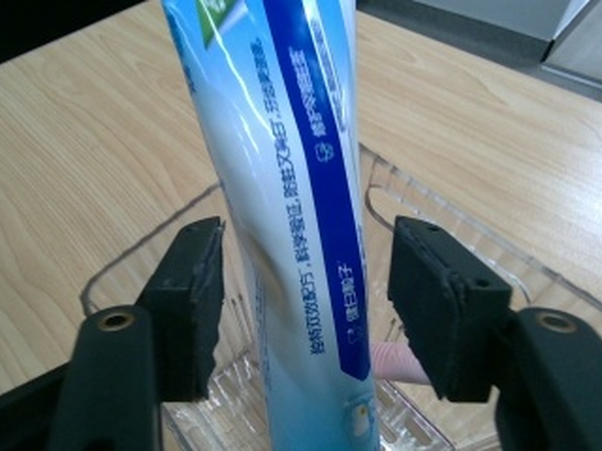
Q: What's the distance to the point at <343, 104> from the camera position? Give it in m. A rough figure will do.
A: Approximately 0.10 m
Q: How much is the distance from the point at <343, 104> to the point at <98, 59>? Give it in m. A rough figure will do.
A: Approximately 0.36 m
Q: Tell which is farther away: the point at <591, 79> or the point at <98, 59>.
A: The point at <591, 79>
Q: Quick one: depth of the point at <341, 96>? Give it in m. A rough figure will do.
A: Approximately 0.10 m
